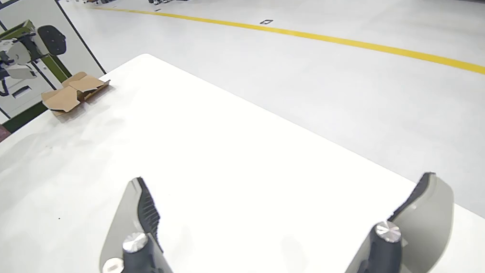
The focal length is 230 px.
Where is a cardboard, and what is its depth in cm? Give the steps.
Pixel: (79, 87)
Opposite edges: (47, 107), (96, 78)
Apparent size = √((96 − 47)² + (107 − 78)²) = 57 px
True size ≈ 13.9 cm
Depth = focal length × true size / apparent size = 230 × 13.9 / 57 = 56.1 cm
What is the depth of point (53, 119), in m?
0.55
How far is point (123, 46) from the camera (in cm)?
272.1
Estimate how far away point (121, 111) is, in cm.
50.7
